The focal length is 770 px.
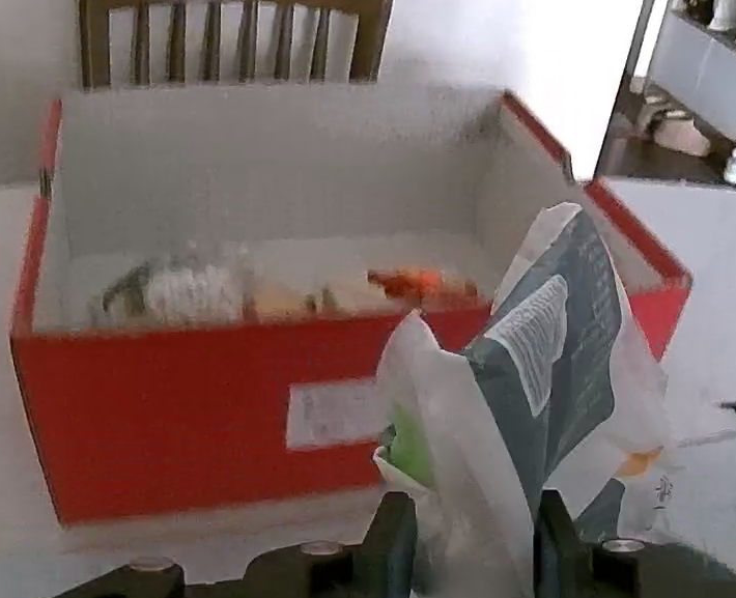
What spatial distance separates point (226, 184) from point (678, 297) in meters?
0.272

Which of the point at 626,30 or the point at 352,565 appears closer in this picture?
the point at 352,565

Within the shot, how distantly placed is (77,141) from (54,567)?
0.776ft

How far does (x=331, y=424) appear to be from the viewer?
311mm

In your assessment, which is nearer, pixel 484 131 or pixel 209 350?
pixel 209 350

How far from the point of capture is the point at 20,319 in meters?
0.254

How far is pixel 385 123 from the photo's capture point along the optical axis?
46.9 cm

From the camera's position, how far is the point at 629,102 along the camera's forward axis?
2886 millimetres

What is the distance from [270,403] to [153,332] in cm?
5.9

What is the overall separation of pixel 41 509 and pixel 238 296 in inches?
5.30

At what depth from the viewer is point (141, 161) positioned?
1.436 ft

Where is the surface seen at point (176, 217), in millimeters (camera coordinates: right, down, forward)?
(-118, -50, 467)

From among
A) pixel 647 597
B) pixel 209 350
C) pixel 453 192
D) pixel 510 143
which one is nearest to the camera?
pixel 647 597

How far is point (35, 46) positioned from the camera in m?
1.054

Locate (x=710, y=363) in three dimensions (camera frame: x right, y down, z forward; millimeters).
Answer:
(215, 40, 456)

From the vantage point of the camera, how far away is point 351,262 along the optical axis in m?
0.491

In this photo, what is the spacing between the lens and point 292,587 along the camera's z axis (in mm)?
90
